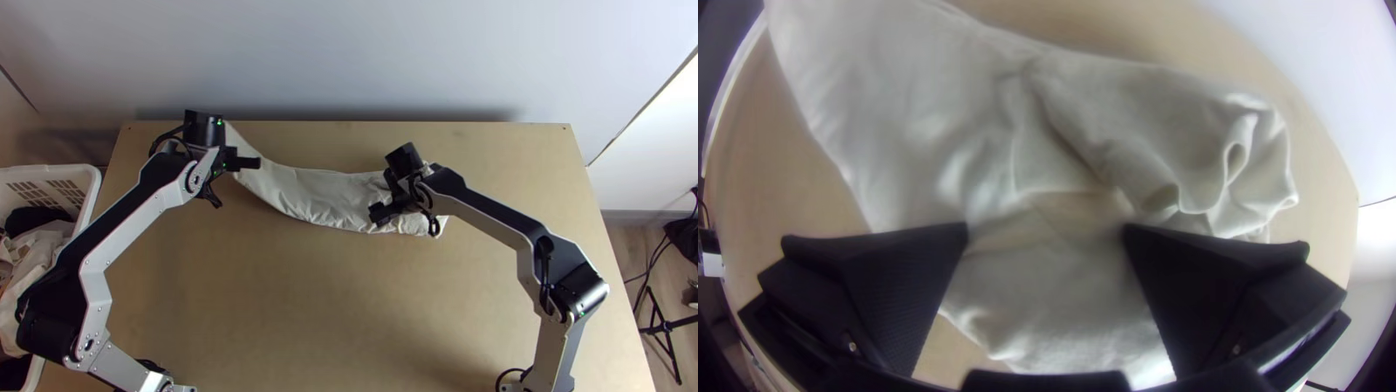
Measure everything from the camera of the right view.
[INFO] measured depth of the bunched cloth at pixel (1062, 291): 97 mm.
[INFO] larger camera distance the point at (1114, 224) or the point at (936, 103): The point at (936, 103).
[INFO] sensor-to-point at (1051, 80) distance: 116 mm.
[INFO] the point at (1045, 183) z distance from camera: 111 mm.
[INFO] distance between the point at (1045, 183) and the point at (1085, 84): 51 mm.
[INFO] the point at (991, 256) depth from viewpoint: 101 mm.
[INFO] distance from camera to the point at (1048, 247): 103 mm.
